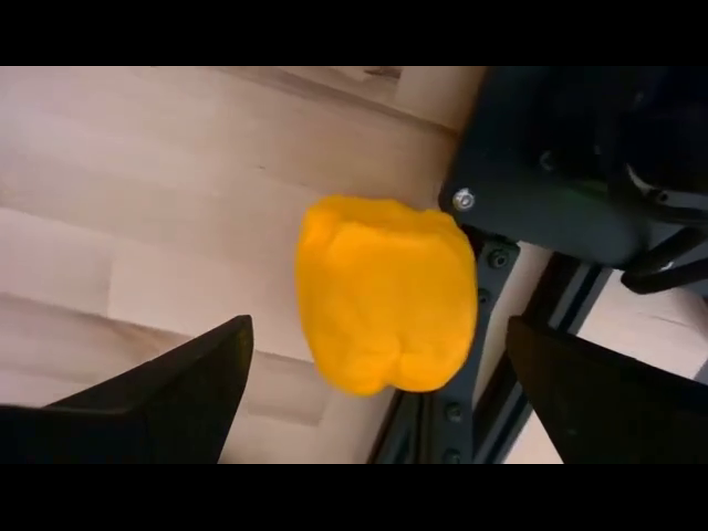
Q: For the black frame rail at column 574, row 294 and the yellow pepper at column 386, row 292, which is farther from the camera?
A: black frame rail
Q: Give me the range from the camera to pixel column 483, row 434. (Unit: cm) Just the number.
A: 21.7
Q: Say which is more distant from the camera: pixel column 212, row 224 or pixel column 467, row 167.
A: pixel column 212, row 224
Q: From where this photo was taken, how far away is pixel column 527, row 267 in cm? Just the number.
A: 18.7
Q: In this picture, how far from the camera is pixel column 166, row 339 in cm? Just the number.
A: 19.0
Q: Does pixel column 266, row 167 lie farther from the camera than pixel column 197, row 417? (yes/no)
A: yes
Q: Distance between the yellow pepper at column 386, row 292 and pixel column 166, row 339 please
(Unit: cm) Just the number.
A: 13.2
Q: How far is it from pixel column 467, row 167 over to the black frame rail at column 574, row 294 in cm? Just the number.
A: 9.5
